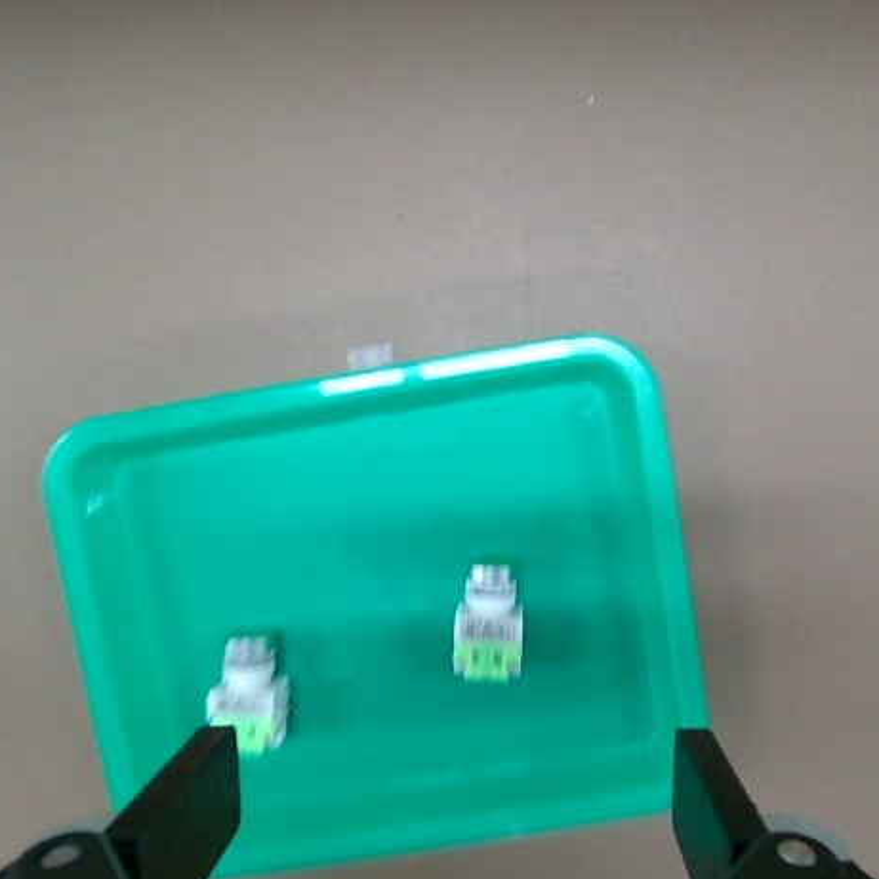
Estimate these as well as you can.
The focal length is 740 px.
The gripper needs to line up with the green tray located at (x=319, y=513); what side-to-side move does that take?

9.6 cm left.

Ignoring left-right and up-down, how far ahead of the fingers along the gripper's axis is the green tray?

25.9 cm.

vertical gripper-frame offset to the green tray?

1.2 cm up.

